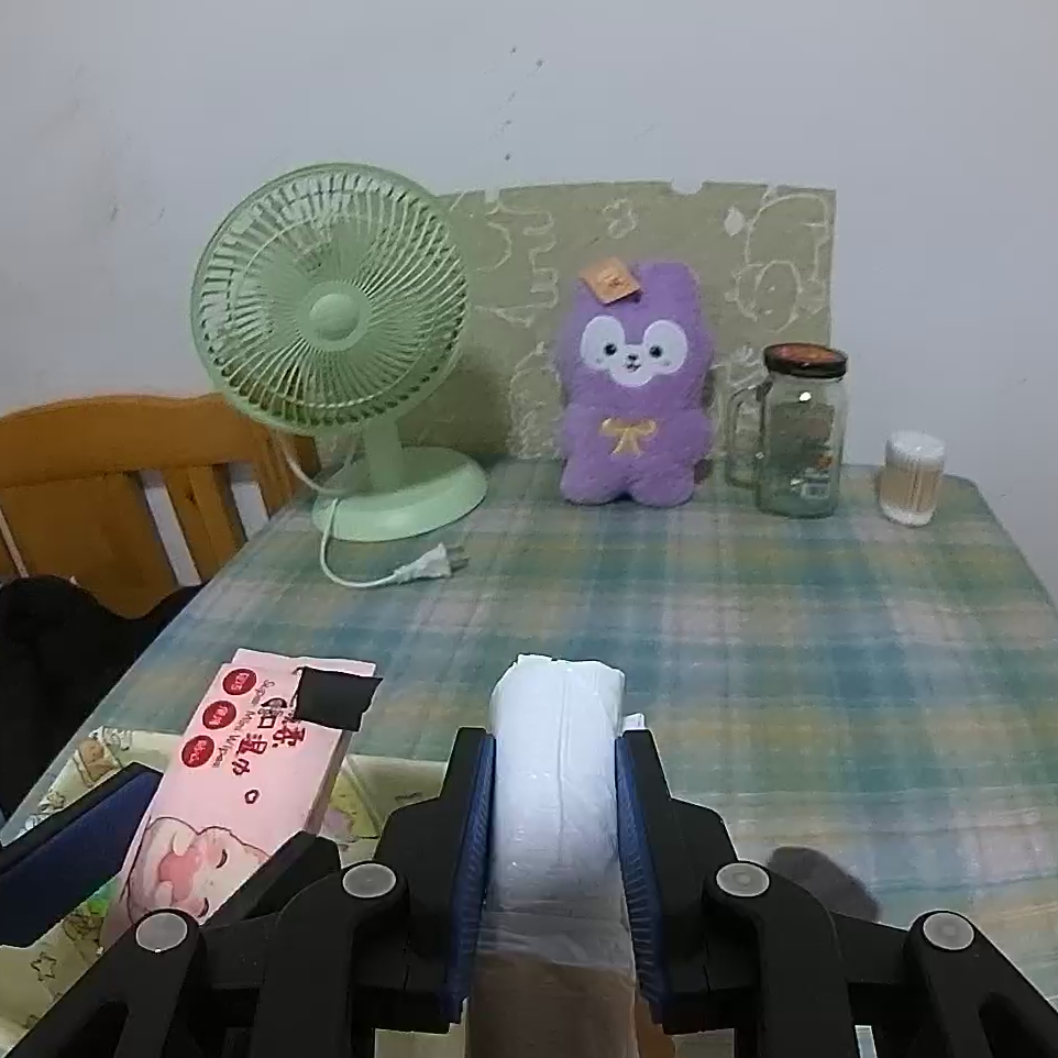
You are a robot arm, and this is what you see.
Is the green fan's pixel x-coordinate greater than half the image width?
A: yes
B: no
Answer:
B
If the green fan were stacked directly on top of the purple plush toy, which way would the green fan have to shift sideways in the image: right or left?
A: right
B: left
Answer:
A
